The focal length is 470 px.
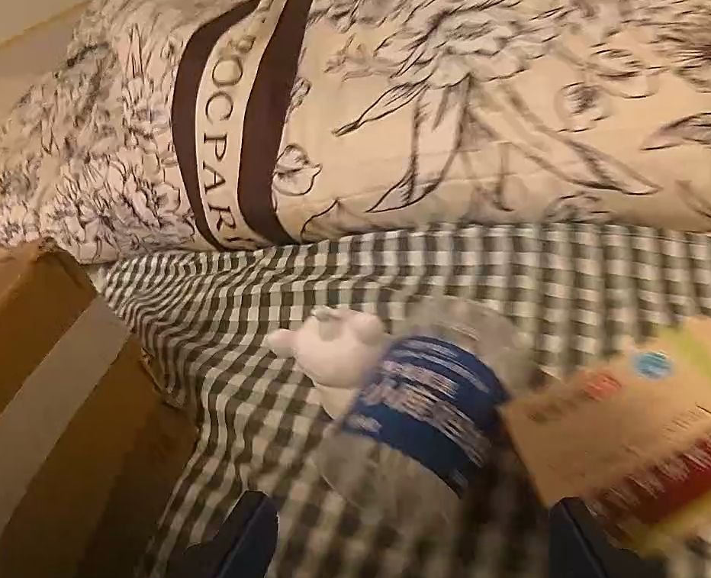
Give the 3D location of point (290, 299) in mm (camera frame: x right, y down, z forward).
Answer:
(-43, 6, 312)

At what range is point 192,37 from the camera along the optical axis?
15.69 inches

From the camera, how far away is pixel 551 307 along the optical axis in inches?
9.27

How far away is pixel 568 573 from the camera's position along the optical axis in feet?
0.261

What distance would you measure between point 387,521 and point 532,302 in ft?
0.454

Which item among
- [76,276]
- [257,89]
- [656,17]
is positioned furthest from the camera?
[257,89]

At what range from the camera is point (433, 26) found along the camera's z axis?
1.008ft

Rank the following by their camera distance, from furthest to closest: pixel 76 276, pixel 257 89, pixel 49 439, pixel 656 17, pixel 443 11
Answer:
pixel 257 89 > pixel 443 11 > pixel 656 17 > pixel 76 276 > pixel 49 439

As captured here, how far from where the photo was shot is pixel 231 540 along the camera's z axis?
8.5 centimetres

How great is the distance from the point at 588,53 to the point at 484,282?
0.540 feet

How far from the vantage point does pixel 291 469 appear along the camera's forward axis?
215mm

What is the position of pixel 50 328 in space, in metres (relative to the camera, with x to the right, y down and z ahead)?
(-0.135, 0.010, 0.177)

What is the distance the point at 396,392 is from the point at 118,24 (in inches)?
26.18

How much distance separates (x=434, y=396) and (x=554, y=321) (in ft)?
0.343

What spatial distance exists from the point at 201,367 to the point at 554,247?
232 mm

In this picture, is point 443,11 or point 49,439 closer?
point 49,439

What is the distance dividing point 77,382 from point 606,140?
11.92 inches

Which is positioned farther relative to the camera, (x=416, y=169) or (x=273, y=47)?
(x=273, y=47)

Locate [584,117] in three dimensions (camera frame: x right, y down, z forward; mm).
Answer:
(129, -107, 243)

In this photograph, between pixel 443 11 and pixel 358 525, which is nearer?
pixel 358 525

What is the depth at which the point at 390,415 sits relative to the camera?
0.510ft

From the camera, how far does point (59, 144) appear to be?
553 mm

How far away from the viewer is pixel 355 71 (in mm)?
331
